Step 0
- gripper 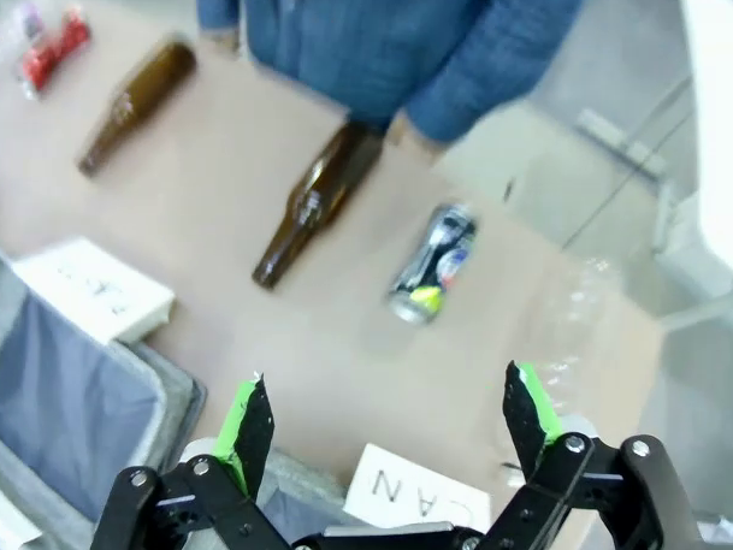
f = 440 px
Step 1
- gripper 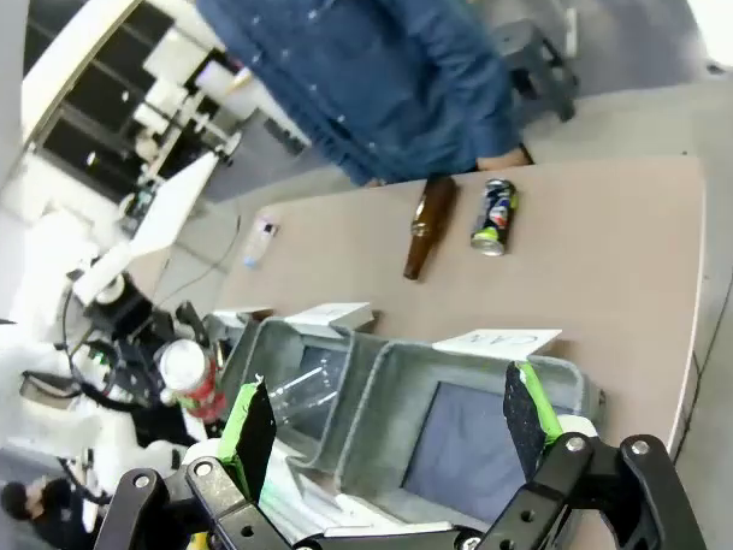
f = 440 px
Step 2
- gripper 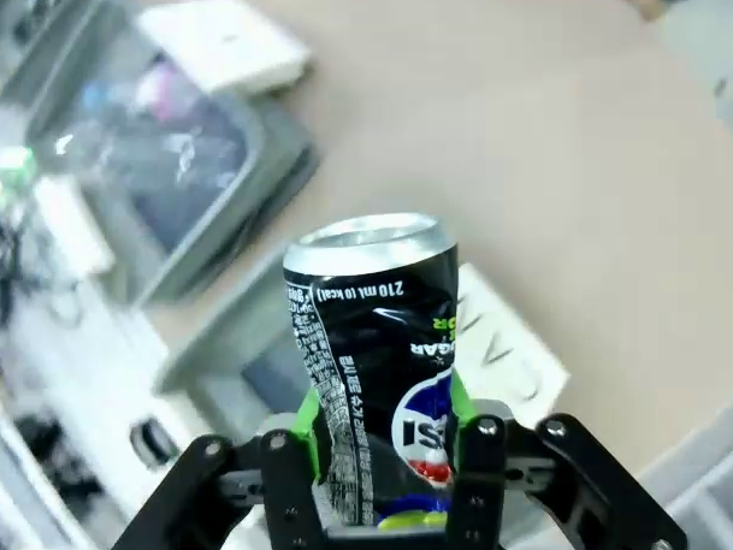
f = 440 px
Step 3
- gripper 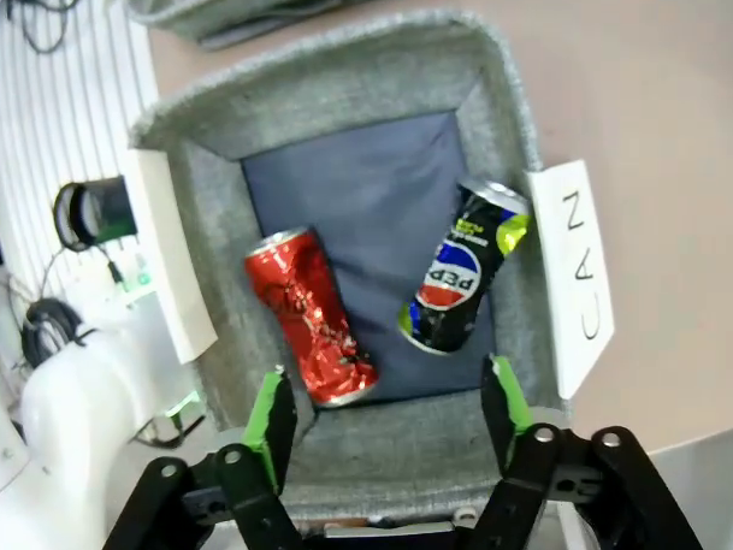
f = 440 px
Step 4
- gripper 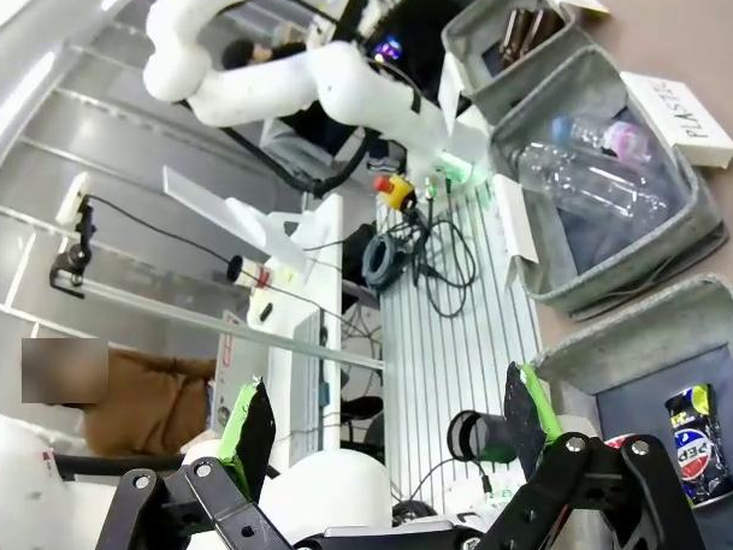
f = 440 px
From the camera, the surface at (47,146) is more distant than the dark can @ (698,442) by 271 cm.
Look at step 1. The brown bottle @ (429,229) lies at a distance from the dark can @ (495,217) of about 13 cm.
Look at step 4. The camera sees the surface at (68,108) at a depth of 317 cm.
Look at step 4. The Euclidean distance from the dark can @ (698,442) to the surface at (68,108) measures 451 cm.
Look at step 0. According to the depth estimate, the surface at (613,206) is 160 cm from the camera.
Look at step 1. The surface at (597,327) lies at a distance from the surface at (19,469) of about 508 cm.
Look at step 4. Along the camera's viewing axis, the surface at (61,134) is 312 cm out.
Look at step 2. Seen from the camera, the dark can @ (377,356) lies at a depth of 11 cm.
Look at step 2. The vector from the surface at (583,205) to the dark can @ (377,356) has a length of 30 cm.
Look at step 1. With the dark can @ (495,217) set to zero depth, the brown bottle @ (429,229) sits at 10 cm.
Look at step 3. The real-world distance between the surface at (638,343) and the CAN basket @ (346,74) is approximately 31 cm.
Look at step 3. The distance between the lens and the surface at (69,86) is 47 cm.
